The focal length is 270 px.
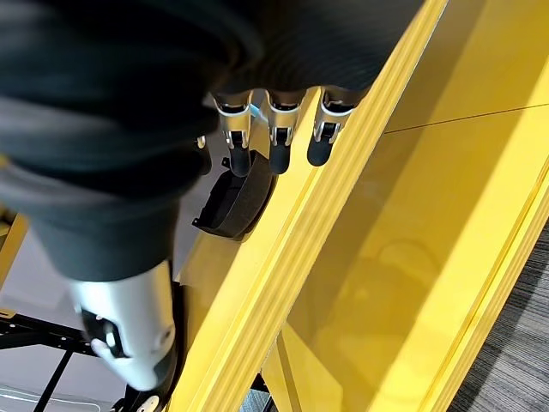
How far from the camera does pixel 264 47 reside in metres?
0.07

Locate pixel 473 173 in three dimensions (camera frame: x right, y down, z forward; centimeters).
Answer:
(37.8, -8.1, 48.6)

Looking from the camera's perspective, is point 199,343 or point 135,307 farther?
point 199,343

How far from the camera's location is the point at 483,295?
413mm

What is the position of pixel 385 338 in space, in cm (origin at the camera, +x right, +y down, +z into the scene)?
(23.5, 22.6, 51.6)

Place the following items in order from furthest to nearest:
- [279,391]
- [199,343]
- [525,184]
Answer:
[279,391], [525,184], [199,343]

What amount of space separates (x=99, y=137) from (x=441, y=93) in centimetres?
76.0

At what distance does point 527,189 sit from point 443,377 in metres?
0.31

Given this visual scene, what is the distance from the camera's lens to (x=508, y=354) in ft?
1.56

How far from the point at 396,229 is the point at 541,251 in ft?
0.80

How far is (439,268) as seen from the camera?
47.9 centimetres

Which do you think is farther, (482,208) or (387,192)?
(387,192)

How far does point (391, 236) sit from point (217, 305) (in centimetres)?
41.7

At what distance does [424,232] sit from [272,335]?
0.40 meters

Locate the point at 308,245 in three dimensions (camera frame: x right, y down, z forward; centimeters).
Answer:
(4.8, 2.6, 27.6)

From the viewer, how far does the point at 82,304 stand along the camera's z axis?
7.1 cm

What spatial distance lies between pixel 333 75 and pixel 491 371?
0.65 meters

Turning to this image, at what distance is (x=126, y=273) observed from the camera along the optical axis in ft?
0.22

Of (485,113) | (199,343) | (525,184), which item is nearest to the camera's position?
(199,343)

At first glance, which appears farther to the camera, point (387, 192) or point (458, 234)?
point (387, 192)

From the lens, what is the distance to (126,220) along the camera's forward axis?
58 mm

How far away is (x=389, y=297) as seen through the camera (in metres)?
0.54

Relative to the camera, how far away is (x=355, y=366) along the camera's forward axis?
21.65 inches
